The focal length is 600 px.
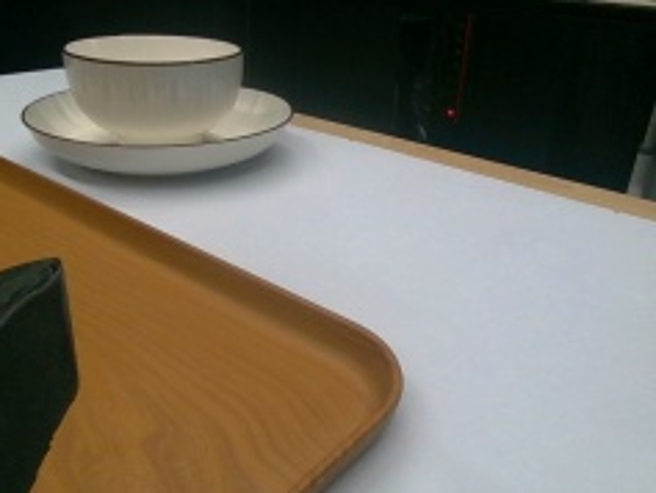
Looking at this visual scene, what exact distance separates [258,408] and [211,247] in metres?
0.120

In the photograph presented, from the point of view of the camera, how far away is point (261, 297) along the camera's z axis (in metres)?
0.236

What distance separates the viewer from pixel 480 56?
1550 millimetres

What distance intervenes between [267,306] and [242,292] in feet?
0.045

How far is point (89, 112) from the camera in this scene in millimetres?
369

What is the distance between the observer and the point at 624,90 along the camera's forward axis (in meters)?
1.455

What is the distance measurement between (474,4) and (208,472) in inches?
51.27

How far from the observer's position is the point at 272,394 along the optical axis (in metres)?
0.196

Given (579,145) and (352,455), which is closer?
(352,455)

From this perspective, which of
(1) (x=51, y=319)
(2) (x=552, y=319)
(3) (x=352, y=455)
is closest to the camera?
(1) (x=51, y=319)

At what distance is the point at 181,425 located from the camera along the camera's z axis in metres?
0.180

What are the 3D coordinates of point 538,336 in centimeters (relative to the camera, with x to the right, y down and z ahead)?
(8.4, 3.6, 24.2)

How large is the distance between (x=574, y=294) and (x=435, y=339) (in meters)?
0.081

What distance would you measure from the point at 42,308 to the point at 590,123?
1622 millimetres

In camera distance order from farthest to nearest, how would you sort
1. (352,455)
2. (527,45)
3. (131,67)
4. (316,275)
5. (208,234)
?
(527,45)
(131,67)
(208,234)
(316,275)
(352,455)

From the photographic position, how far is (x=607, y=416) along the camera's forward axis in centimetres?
20.2

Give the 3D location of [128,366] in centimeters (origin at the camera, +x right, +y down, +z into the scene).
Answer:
(-6.8, 4.1, 20.3)

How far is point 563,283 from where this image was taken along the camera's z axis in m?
0.285

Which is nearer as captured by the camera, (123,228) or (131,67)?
(123,228)

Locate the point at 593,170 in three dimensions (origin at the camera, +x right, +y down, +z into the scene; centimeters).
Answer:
(67.9, -19.5, 155.2)

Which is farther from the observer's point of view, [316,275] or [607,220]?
[607,220]

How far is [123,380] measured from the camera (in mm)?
196

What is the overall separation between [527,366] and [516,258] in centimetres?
9.0
